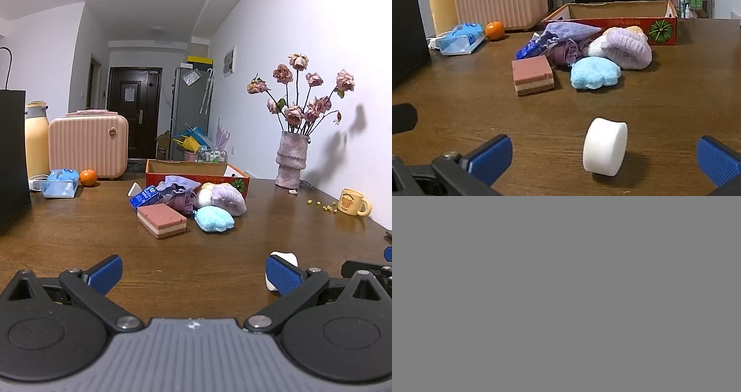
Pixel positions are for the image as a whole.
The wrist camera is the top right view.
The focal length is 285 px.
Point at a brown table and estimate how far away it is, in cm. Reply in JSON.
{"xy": [719, 101], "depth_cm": 43.4}
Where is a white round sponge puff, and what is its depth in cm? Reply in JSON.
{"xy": [605, 151], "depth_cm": 28.0}
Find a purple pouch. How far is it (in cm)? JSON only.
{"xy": [567, 34], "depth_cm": 55.0}
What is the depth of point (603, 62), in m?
0.515
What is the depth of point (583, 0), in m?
5.278
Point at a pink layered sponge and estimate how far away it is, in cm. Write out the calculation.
Location: (532, 76)
Opposite edges: (512, 79), (552, 72)
Apparent size = √((552 − 512)² + (79 − 72)²) = 41 px
Physical size ≈ 7.3 cm
Depth = focal length × physical size / apparent size = 285 × 7.3 / 41 = 50.7 cm
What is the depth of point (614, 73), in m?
0.499
